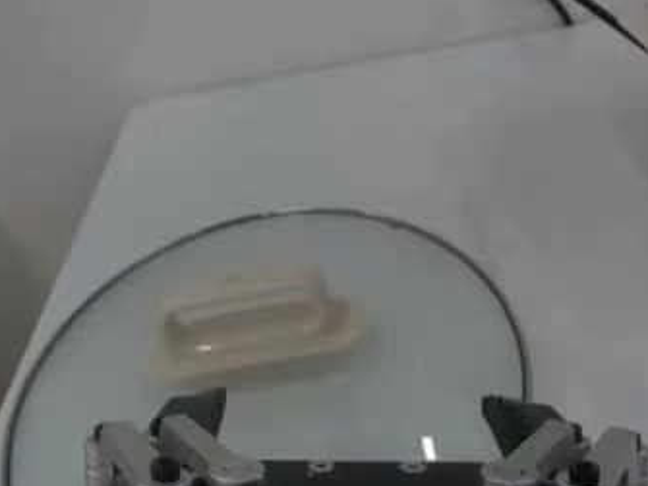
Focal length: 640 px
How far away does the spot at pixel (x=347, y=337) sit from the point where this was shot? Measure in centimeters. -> 31.1
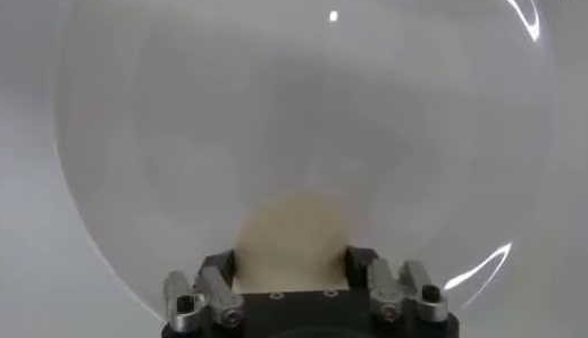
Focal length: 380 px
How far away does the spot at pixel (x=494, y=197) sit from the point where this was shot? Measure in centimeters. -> 27.6
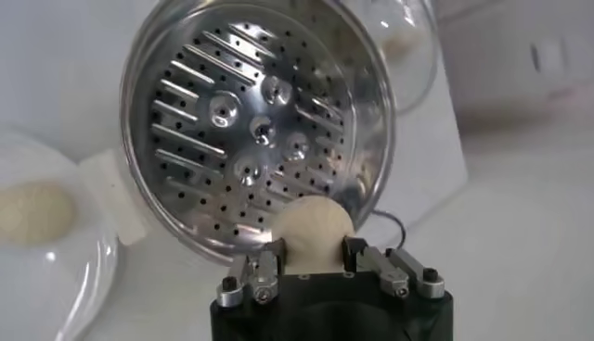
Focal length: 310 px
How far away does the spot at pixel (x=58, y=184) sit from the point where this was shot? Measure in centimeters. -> 38.9
